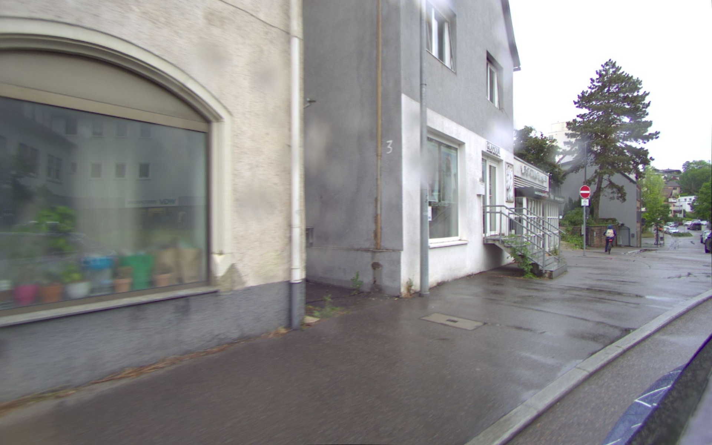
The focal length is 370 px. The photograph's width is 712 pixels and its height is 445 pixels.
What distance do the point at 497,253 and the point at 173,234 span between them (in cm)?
942

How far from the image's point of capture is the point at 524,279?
29.3 ft

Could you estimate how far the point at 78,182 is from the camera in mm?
3215

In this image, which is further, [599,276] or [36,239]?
[599,276]

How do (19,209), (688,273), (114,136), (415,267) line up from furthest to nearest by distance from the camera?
(688,273), (415,267), (114,136), (19,209)

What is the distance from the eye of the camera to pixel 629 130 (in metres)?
35.0

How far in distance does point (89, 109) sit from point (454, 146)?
7926mm

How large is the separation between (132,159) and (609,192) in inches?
1984

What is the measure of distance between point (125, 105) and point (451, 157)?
23.6 feet

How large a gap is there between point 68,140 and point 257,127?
72.2 inches

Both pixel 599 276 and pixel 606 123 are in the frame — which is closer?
pixel 599 276

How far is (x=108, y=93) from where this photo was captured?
11.2 ft

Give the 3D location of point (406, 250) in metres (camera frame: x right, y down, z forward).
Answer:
(1.02, 0.57, 6.73)

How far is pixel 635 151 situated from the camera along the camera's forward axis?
35.1 metres

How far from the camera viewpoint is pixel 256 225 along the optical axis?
173 inches

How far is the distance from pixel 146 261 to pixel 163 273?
20 centimetres

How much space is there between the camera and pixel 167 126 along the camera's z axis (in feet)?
12.6

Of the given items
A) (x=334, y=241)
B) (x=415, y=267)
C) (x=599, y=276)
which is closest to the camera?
(x=415, y=267)

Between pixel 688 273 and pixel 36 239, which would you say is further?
pixel 688 273

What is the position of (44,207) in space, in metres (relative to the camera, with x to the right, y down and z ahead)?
(-2.75, -0.09, 3.30)

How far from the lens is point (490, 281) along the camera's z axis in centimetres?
846

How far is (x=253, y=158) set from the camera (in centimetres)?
435

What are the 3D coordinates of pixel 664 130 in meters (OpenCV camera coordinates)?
(28.61, -7.68, 33.63)
